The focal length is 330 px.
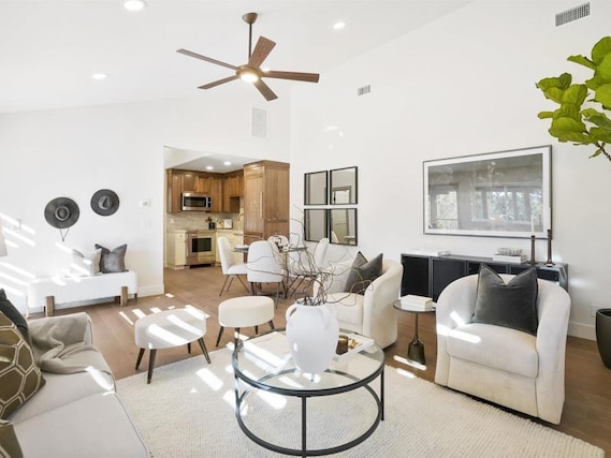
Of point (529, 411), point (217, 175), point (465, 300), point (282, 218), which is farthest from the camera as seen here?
point (217, 175)

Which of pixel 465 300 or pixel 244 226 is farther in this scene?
pixel 244 226

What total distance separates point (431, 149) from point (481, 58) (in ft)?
3.94

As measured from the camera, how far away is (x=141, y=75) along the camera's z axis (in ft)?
13.1

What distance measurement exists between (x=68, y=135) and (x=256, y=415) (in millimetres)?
4600

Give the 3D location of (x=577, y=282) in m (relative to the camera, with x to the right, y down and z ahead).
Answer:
(2.83, 0.56, 3.33)

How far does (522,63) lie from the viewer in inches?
143

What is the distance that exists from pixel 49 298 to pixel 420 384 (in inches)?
176

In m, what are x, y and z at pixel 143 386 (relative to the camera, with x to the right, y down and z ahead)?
(-1.21, 1.18, 2.47)

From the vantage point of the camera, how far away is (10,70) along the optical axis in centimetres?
297

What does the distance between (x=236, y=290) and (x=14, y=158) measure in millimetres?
3466

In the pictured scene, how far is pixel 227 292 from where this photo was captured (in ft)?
18.0

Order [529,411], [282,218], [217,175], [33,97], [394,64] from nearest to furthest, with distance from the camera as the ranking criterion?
[529,411] → [33,97] → [394,64] → [282,218] → [217,175]

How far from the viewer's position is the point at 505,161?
148 inches

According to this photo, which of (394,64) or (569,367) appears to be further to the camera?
(394,64)

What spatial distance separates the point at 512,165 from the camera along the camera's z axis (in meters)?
3.71

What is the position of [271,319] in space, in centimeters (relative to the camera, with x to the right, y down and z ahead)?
(-33, 87, 318)

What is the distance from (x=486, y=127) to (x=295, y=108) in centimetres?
394

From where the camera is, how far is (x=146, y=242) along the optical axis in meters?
5.24

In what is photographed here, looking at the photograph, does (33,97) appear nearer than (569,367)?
No

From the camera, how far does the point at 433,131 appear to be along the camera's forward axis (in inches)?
175

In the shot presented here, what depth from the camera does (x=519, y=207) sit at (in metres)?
3.67

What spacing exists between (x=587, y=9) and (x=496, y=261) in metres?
2.69
